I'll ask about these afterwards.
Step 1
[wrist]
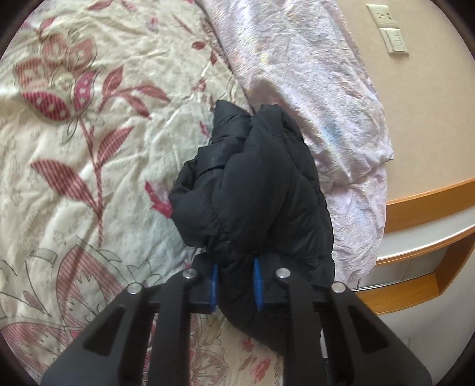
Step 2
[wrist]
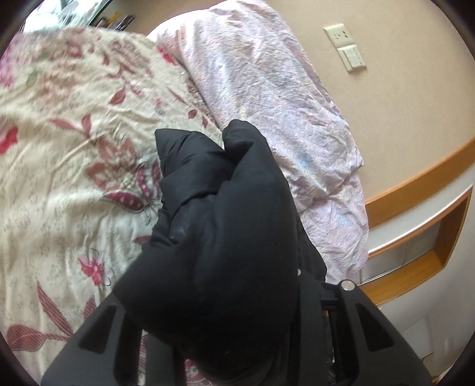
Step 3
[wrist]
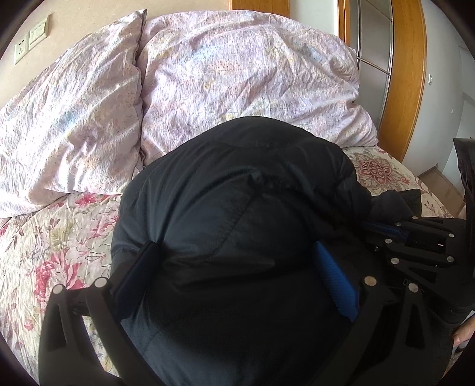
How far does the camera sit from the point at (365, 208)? approximately 131 mm
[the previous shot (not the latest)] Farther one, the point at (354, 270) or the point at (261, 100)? the point at (354, 270)
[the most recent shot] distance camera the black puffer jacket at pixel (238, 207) approximately 92 mm
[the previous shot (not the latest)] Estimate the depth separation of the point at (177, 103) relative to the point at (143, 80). approximately 63 mm
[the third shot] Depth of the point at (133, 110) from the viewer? approximately 254 mm
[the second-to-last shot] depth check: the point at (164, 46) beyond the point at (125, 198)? yes
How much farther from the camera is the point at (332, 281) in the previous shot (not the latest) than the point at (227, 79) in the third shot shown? 338 mm
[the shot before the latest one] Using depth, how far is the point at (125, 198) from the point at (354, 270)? approximately 900 mm
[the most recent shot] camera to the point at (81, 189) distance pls approximately 236 mm
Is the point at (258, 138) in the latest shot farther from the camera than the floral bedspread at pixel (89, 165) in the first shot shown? yes
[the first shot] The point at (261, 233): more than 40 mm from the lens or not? yes
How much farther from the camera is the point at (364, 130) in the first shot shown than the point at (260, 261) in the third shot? 227 mm
